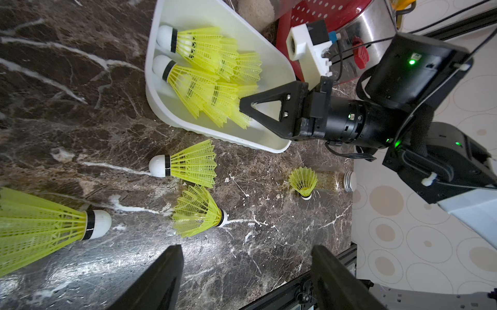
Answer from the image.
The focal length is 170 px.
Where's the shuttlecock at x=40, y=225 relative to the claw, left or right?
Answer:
Left.
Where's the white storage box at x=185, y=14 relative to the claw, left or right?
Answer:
Left.
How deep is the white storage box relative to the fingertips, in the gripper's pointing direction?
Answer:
22.0 centimetres.
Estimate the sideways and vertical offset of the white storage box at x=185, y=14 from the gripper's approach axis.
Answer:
Left 7.9 centimetres, up 13.9 centimetres.
